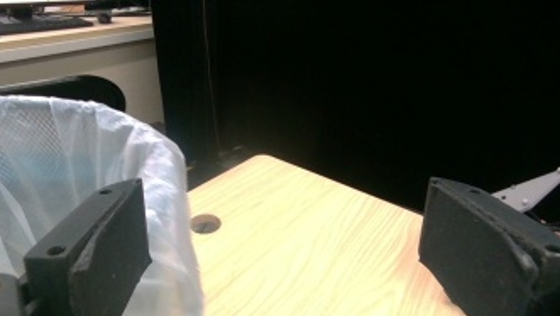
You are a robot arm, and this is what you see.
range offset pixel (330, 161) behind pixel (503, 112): 397 mm
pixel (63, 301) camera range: 59 mm
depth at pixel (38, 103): 238 mm
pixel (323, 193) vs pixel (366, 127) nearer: pixel (323, 193)
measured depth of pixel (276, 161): 755 mm
